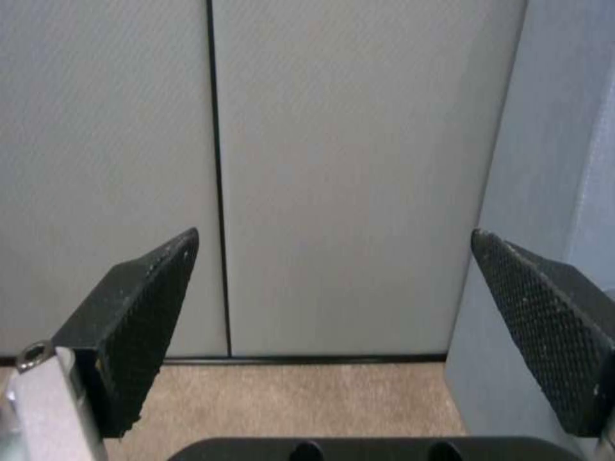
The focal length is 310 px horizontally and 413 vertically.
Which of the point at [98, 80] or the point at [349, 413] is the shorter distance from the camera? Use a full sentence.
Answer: Depth-wise, of the point at [98, 80] and the point at [349, 413], the nearer is the point at [98, 80].
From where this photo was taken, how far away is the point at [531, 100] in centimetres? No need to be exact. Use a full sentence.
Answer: Seen from the camera, the point at [531, 100] lies at a depth of 40 centimetres.
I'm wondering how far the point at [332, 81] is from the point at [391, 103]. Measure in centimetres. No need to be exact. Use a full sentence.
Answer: The estimated distance from the point at [332, 81] to the point at [391, 103] is 8 centimetres.
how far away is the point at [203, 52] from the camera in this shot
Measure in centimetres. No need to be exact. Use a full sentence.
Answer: The photo places the point at [203, 52] at a depth of 40 centimetres.
